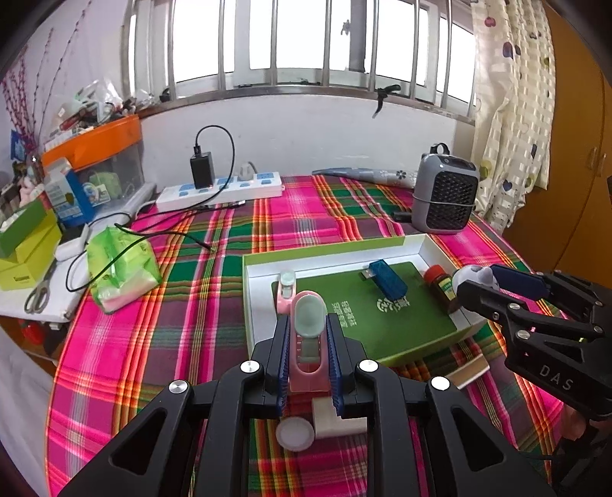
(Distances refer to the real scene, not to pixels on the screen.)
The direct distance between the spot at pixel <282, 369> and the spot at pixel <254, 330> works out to 14.5 cm.
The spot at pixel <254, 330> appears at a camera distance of 21.6 cm.
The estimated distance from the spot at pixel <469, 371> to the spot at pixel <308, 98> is 65.7 cm.
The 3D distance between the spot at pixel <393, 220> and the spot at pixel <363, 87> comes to 47.9 cm.
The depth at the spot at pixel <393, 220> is 38.6 cm.
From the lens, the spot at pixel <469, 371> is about 16.7 cm away.
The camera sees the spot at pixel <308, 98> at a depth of 51.8 cm.
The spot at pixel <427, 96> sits 58.8 cm from the camera.
